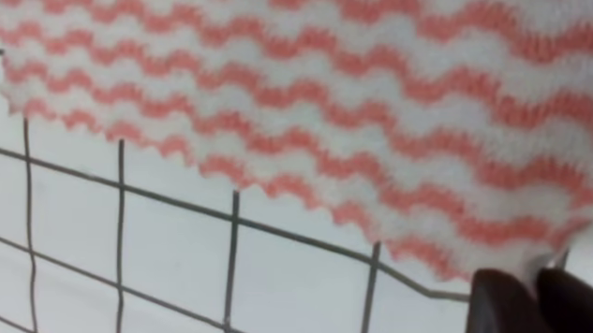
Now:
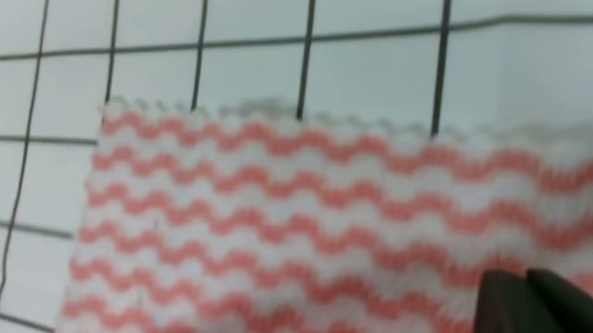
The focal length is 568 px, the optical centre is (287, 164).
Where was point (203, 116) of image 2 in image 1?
out of view
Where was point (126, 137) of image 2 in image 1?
out of view
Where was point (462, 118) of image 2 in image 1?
out of view
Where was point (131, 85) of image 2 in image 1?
out of view
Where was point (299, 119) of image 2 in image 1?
out of view
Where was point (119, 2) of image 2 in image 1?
out of view
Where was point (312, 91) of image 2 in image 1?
out of view
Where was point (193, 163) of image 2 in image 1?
out of view
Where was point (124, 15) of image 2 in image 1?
out of view
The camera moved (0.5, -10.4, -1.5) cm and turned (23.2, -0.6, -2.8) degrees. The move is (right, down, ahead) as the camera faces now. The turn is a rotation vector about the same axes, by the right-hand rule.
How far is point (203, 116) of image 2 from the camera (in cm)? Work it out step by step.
Match in image 1: out of view, so can't triangulate
Estimated depth: about 22.0 cm
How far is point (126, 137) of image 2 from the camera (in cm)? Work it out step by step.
Match in image 1: out of view, so can't triangulate
Estimated depth: about 23.8 cm
